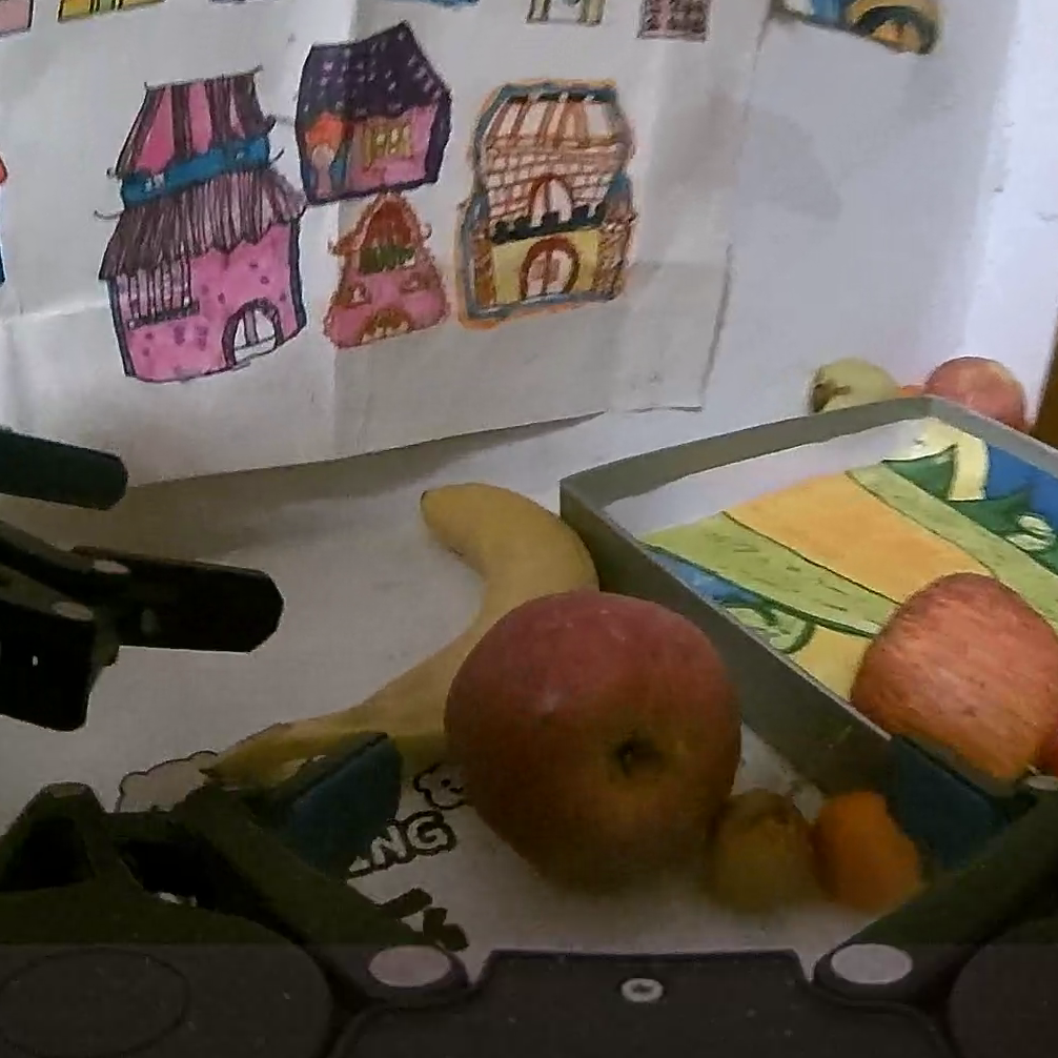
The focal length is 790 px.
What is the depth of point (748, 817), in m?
0.18
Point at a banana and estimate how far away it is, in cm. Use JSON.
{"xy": [525, 553], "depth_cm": 26.8}
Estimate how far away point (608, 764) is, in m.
0.16
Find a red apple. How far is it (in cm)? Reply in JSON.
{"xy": [594, 710], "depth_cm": 16.1}
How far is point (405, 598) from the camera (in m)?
0.28
